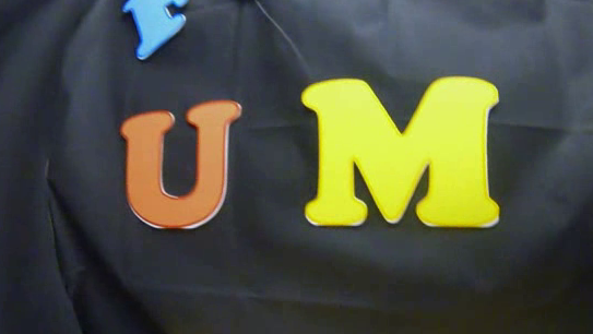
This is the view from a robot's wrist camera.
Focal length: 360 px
Tell me the distance between point x=324, y=71 and point x=545, y=115. Use millimeters. No need to be exact.
397 millimeters
I wonder if point x=524, y=272 is further away from the camera than point x=261, y=160. Reply YES or NO.
NO
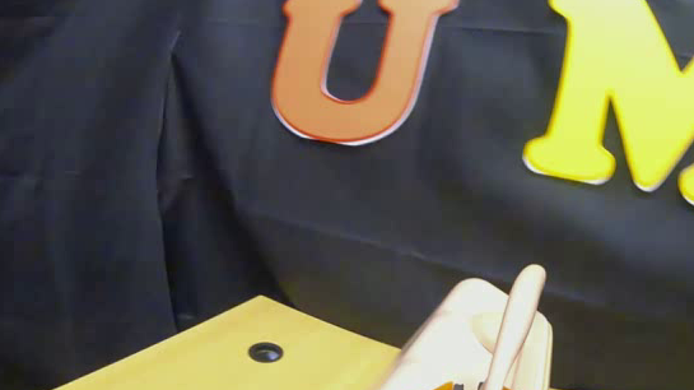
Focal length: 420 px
Tell me the distance between point x=332, y=320 and point x=259, y=88. Use millimeters. No need to be exact.
452 millimeters
I wonder if point x=391, y=293 is further away from the camera than point x=622, y=191. Reply YES or NO.
YES
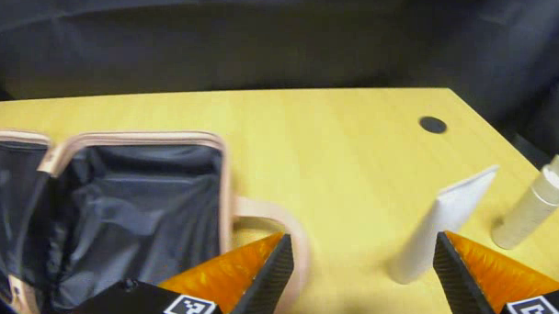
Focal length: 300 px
Tell me the distance between point x=329, y=192 and point x=287, y=79. Use millimeters. No need to be exact.
249 millimeters
I wonder if point x=329, y=192 is further away from the camera than point x=277, y=282. Reply YES or NO.
YES
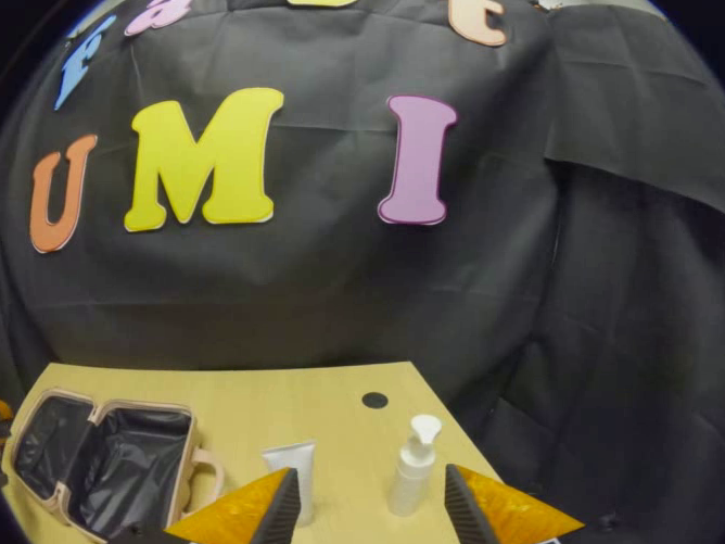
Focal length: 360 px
Tell me the distance between point x=370, y=459 and point x=373, y=78. Use millimeters. No need to be exact.
851 millimeters
I wonder if point x=384, y=257 is further away from the camera than point x=370, y=459. Reply YES or NO.
YES
